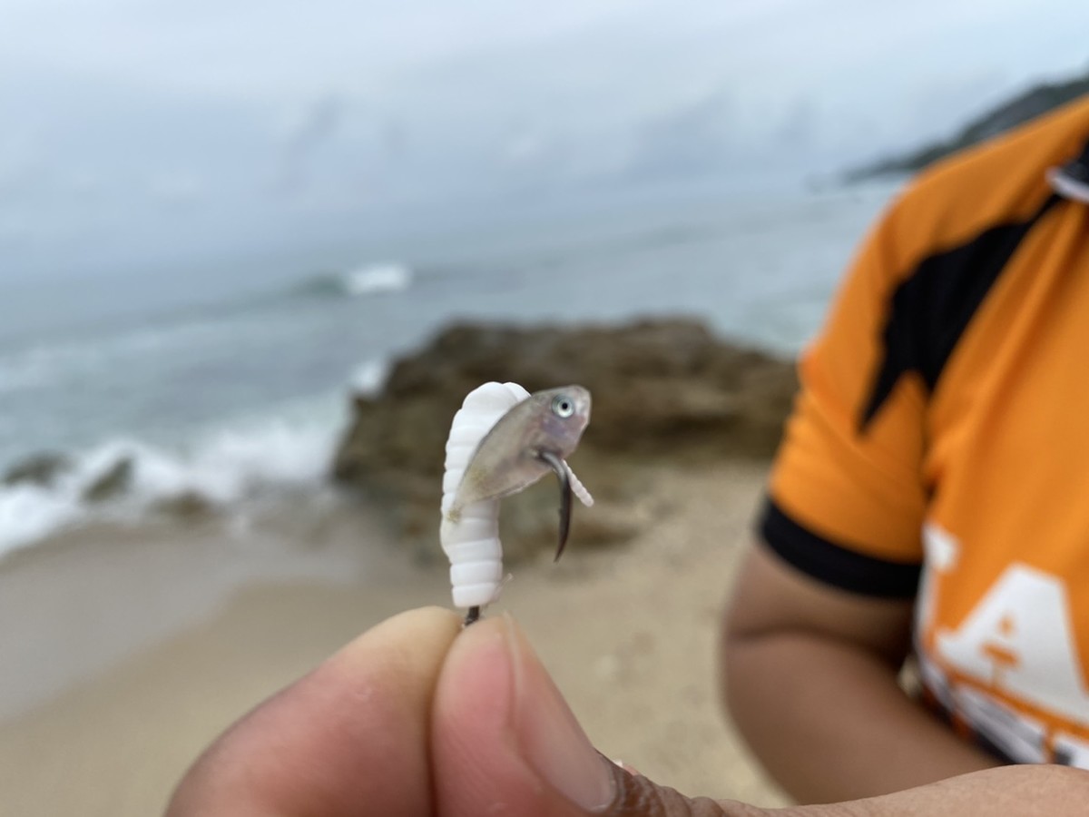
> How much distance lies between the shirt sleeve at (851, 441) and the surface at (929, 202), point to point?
15.2 centimeters.
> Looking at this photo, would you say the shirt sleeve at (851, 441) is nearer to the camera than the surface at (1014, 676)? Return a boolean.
False
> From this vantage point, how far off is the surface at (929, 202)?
56.1 centimeters.
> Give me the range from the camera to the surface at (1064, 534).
44.7 centimeters.
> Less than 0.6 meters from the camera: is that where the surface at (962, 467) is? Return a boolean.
True
